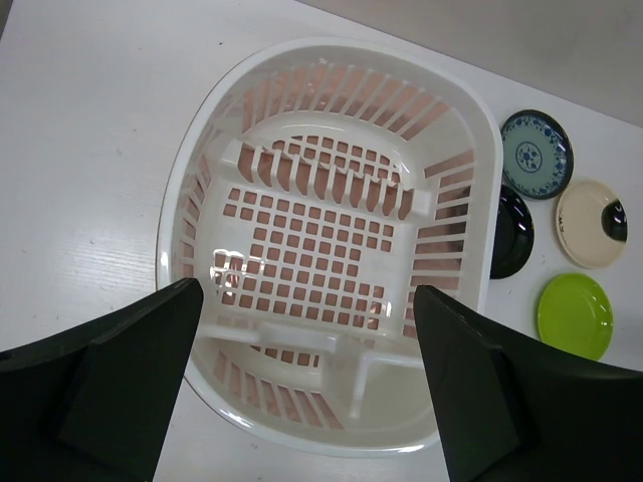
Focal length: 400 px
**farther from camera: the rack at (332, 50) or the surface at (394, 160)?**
The surface at (394, 160).

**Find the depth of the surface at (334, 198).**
53.5 centimetres.

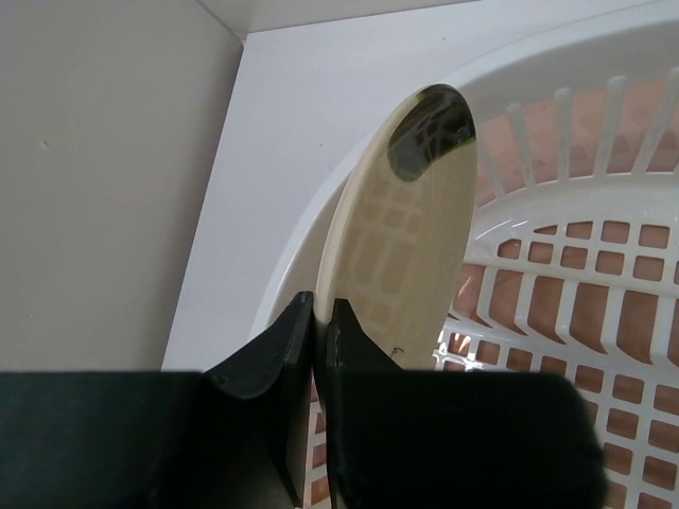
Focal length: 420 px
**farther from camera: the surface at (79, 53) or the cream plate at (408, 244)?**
The surface at (79, 53).

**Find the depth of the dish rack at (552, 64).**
18.0 centimetres.

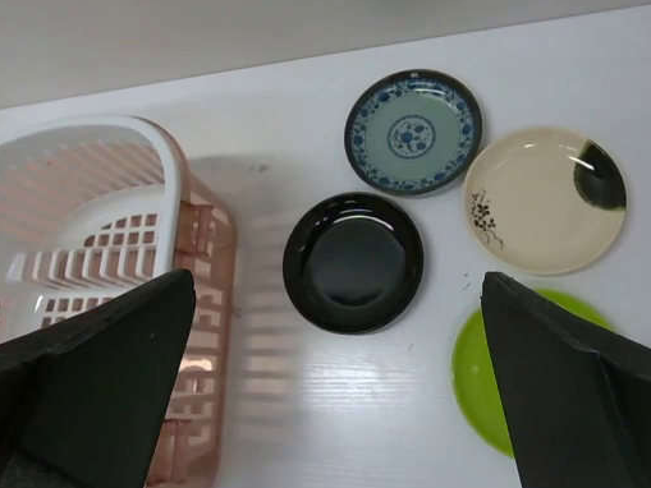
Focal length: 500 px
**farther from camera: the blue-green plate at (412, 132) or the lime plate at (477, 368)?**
The blue-green plate.

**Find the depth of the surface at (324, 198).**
56.7 centimetres.

